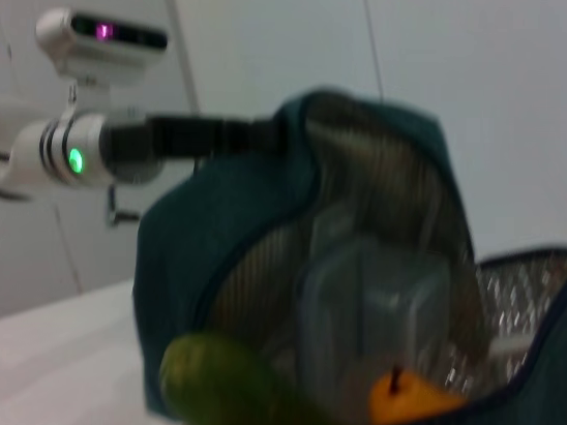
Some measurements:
- Please report the distance between the lens and the spot at pixel (526, 83). (in m)
- 0.58 metres
- what is distance of the spot at pixel (60, 97) to the camera
(in m)
- 1.29 metres
- Measure the straight-line distance from the spot at pixel (523, 194) to the spot at pixel (526, 83). (in m)
- 0.11 metres
- Say which is nearer to the lens: the spot at pixel (523, 194) or the spot at pixel (167, 99).
- The spot at pixel (523, 194)
- depth of the spot at pixel (119, 269)
(in m)
- 1.40 metres
- the depth at the spot at pixel (444, 40)? (in m)
- 0.65 metres
